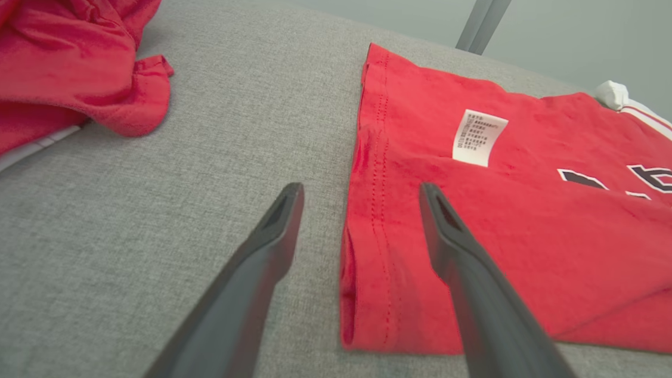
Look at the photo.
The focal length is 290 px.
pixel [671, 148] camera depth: 23 cm.
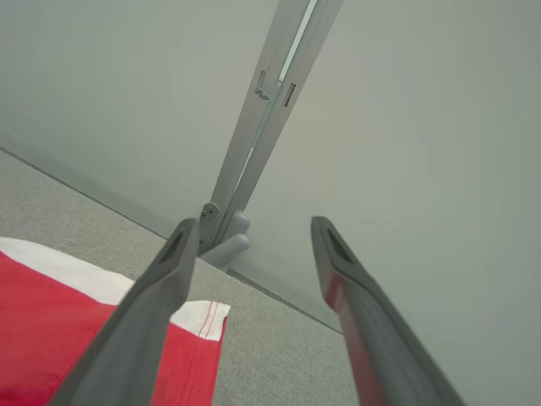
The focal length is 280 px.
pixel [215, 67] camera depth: 44 cm.
